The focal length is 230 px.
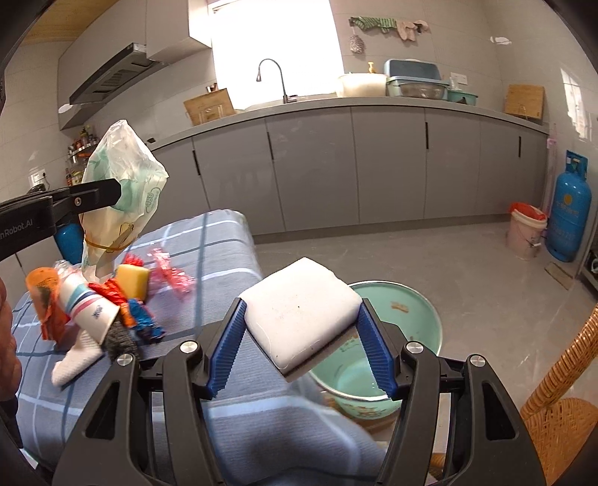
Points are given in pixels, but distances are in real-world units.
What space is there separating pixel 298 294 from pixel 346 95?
118.4 cm

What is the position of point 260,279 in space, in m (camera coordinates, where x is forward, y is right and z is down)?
(0.334, -0.057, 0.049)

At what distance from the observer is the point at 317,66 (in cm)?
127.6

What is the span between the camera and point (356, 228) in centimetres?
130.1

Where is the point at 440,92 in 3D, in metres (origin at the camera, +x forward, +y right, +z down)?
(0.905, 0.793, -0.867)

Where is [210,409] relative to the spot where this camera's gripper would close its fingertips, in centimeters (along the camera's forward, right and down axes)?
(1.4, -7.4, 9.8)

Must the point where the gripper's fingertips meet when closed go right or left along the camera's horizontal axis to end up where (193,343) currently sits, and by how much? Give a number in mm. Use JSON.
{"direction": "left", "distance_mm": 40}

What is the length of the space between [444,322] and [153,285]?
0.901 metres

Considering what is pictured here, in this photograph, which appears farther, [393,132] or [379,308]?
[393,132]

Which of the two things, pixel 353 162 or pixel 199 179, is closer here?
pixel 353 162

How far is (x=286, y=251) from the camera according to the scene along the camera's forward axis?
4.248 ft

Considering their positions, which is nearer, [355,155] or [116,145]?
[116,145]

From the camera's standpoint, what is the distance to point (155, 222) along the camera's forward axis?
135.3 centimetres

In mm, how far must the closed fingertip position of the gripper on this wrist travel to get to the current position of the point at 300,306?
18

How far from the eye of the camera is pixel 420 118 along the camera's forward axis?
0.942m

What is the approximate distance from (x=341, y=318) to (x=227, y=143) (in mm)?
1206

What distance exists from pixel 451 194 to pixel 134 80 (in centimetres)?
263.9

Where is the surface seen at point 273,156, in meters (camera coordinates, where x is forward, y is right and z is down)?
(1.119, -0.134, -0.457)

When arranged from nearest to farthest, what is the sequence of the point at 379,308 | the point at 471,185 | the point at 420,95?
the point at 379,308 < the point at 420,95 < the point at 471,185

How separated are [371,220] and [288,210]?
47.5cm

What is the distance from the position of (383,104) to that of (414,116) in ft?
0.591

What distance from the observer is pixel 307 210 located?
4.139ft

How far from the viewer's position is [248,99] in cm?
142.2

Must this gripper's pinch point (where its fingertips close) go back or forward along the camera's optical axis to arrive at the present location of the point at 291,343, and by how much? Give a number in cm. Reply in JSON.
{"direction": "back", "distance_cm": 3.3}

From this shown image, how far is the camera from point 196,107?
4.382 feet

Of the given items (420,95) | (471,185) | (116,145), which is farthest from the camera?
(471,185)

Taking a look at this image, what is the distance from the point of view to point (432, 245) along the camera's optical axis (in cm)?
112.9
